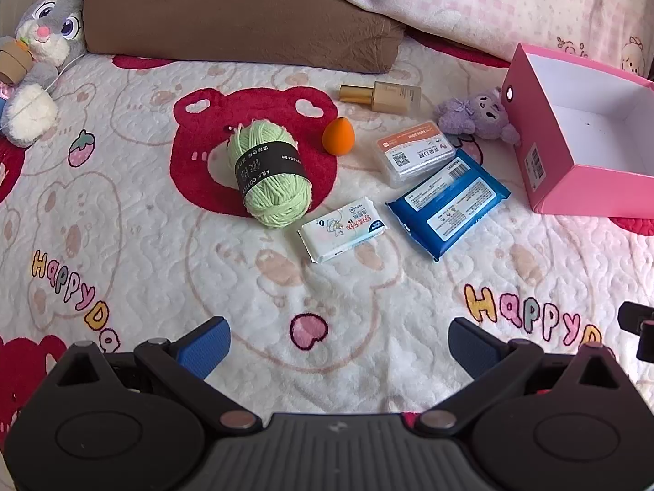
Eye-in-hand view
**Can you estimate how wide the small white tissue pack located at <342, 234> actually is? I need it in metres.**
Roughly 0.04m.

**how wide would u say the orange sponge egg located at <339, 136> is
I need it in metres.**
That'd be about 0.04m.

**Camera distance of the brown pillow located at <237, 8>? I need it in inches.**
16in or so.

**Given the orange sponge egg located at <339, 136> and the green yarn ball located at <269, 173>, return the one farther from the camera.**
I think the orange sponge egg.

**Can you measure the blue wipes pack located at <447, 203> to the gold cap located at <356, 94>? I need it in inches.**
Around 8in.

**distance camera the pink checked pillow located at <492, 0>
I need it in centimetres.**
About 38cm.

